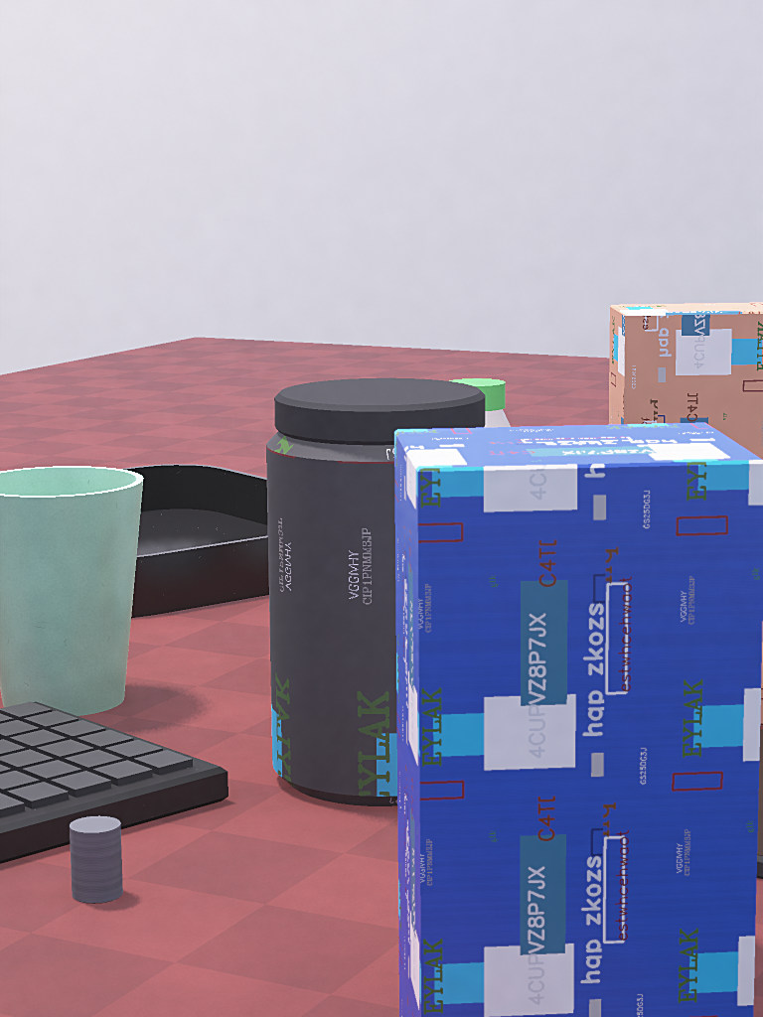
Query: How far would I have to move to get from the cup seen at (67, 585) to the cap seen at (95, 859) in a straight line?
A) 22.5 centimeters
B) 44.2 centimeters
Result: A
Query: What's the straight distance from point (323, 319) over to point (217, 209)?
A) 18.8 centimeters
B) 43.2 centimeters
C) 28.5 centimeters
Result: C
Query: Check if the cup seen at (67, 585) is closer to camera than the cap seen at (95, 859).
A) No
B) Yes
Result: A
Query: If I'm looking through this camera, how far away is point (745, 822)?
A) 56.6 centimeters
B) 28.8 centimeters
Result: A
Query: Point (203, 590) is how far from the camera?
A) 58.0 centimeters
B) 115.8 centimeters
Result: B
Query: Distance of point (712, 211) from the lens?
A) 201.1 centimeters
B) 426.8 centimeters
Result: B
Query: Which has the lower depth value, point (605, 402) or point (468, 395)?
A) point (605, 402)
B) point (468, 395)
Result: B
Query: distance from point (745, 822) to point (712, 211)?
A) 192.4 centimeters
B) 380.1 centimeters
Result: B
